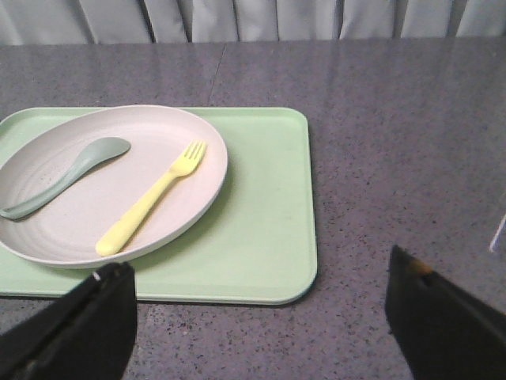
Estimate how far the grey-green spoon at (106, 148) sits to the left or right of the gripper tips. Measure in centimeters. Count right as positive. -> -16.1
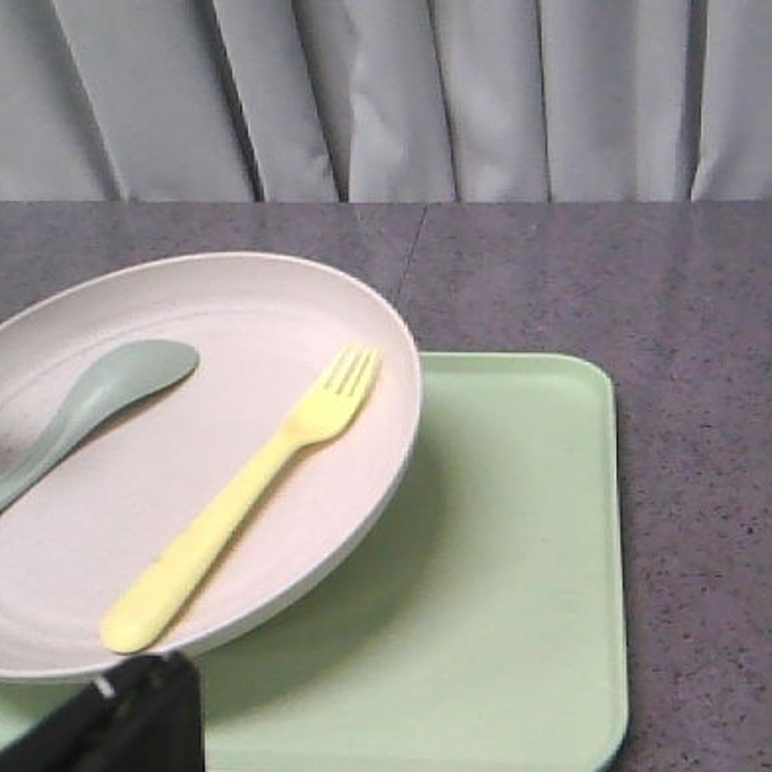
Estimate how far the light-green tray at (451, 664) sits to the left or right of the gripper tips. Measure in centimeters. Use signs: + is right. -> -1.8
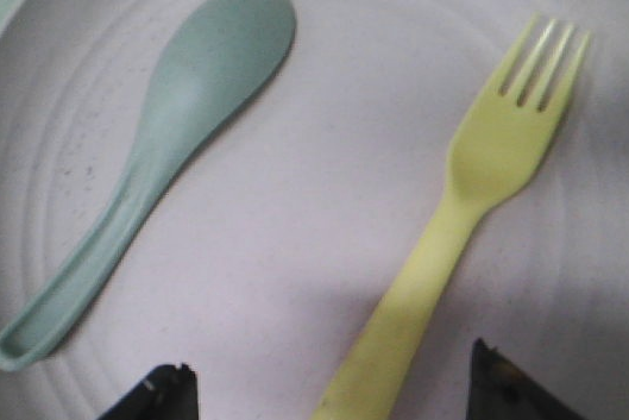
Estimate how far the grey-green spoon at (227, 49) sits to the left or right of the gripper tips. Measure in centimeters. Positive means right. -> -3.2
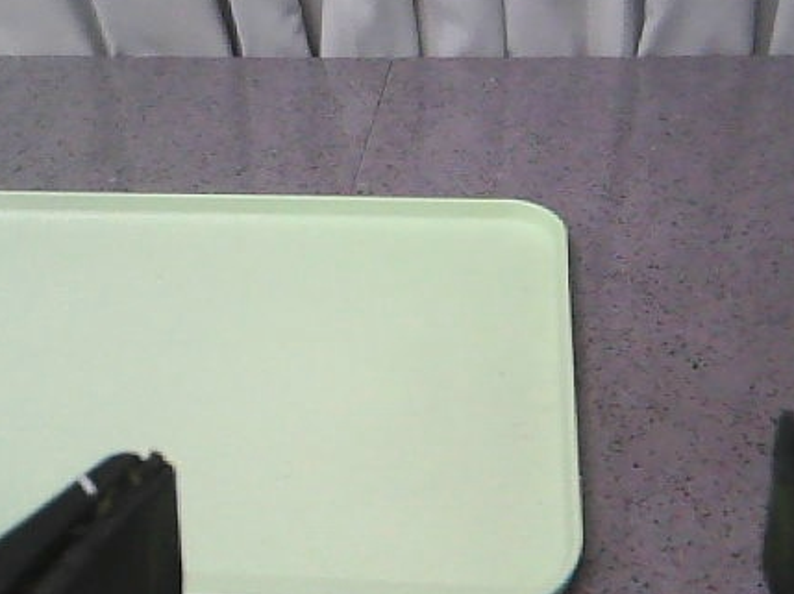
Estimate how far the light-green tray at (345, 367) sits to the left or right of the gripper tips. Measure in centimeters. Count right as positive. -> -5.2
